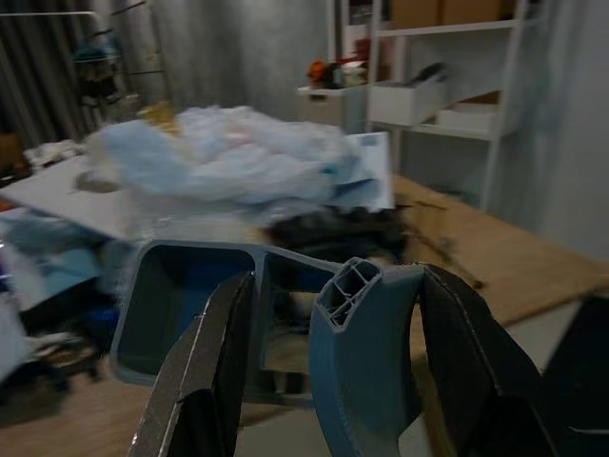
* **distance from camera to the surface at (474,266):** 42.4 centimetres
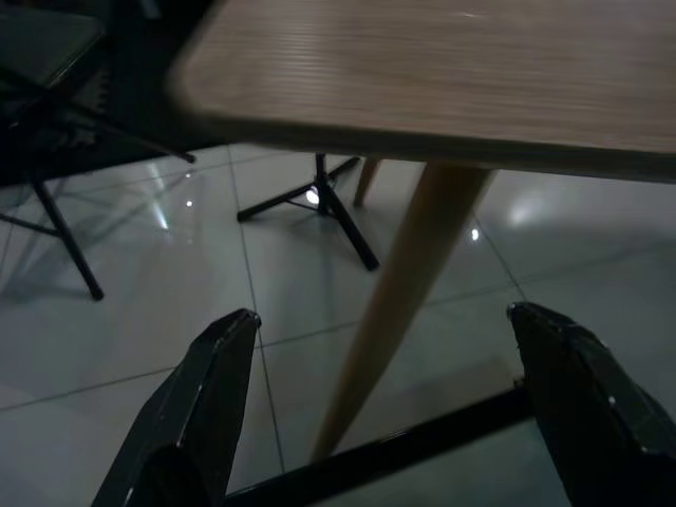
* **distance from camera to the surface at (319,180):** 95.6 centimetres
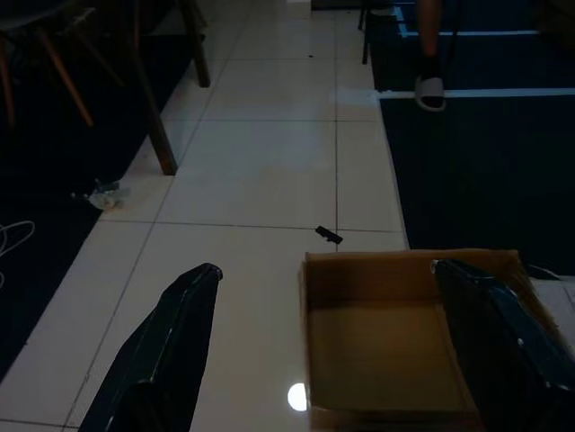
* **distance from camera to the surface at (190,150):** 126.9 centimetres
